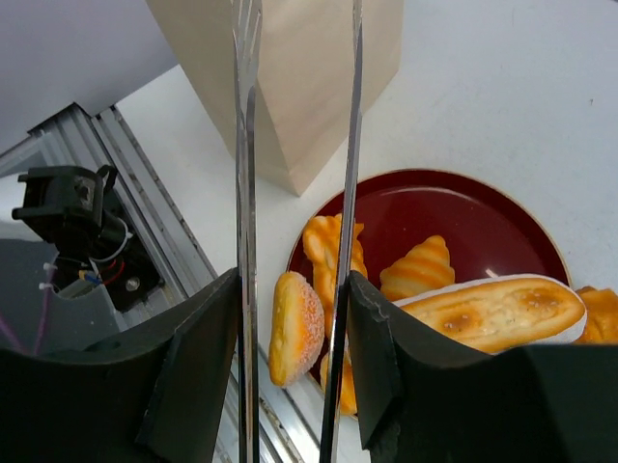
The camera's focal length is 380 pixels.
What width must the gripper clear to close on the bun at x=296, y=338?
The bun at x=296, y=338: about 4.9 centimeters.
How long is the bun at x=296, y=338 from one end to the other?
Around 10.2 centimeters, longest side.
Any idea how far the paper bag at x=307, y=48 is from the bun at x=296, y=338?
Estimated: 26.7 centimeters.
